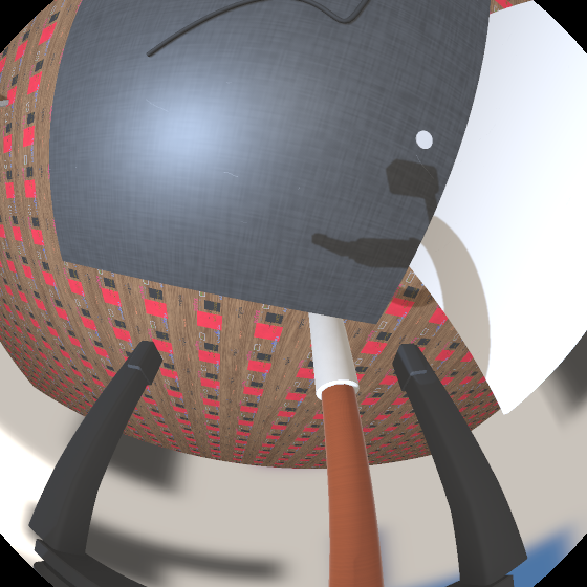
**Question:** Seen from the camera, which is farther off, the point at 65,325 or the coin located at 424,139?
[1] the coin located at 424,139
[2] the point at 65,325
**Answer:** 2

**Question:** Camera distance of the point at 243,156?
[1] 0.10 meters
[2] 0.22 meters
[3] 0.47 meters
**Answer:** 2

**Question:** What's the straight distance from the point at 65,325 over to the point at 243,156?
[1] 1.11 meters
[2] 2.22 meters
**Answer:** 2

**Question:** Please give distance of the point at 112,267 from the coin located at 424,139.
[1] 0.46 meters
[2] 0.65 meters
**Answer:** 1

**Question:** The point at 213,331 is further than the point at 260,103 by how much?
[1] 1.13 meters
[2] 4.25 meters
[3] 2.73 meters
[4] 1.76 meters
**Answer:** 1

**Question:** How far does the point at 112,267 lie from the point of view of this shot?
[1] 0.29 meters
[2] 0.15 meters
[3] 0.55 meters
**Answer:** 1

